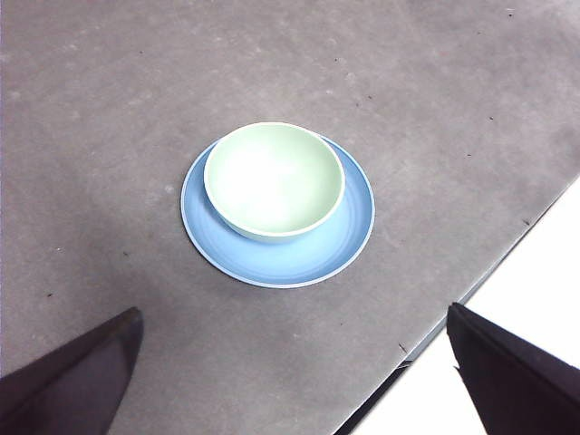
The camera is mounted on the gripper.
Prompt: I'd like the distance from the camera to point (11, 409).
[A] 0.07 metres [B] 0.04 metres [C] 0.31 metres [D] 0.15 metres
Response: A

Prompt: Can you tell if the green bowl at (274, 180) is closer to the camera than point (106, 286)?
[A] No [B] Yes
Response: A

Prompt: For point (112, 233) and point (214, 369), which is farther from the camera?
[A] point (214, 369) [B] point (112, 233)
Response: B

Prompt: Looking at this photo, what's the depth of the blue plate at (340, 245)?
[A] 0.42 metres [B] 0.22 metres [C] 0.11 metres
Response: A

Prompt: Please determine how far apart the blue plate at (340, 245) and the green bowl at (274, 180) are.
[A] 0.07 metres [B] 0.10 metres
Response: B

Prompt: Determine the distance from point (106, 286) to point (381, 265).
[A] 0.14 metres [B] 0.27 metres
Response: B

